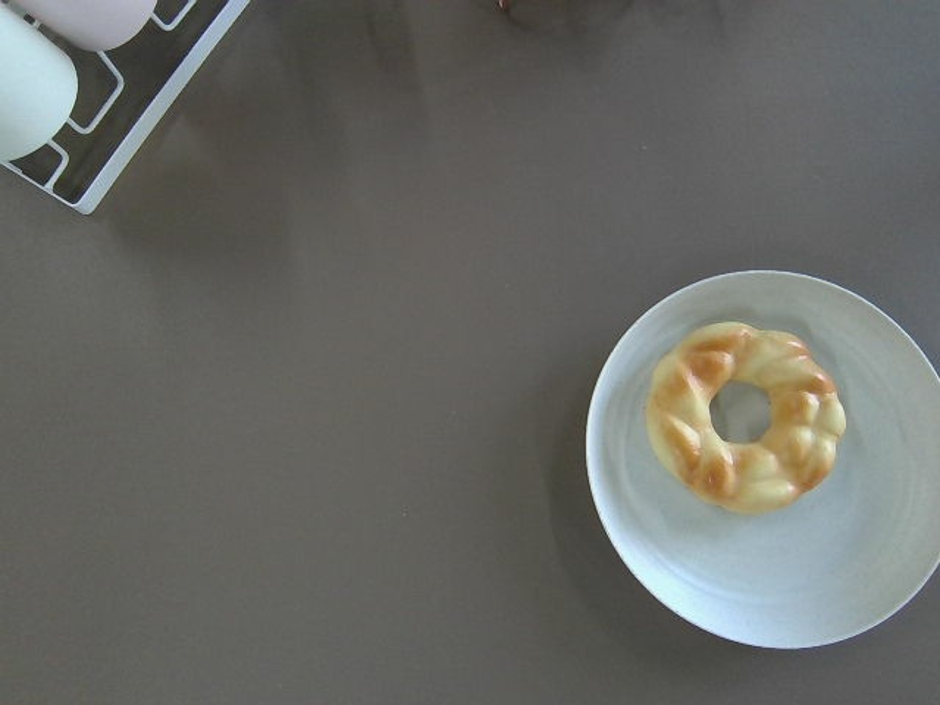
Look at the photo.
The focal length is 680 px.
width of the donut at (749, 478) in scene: 9.8 cm.
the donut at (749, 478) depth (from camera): 35.5 cm.
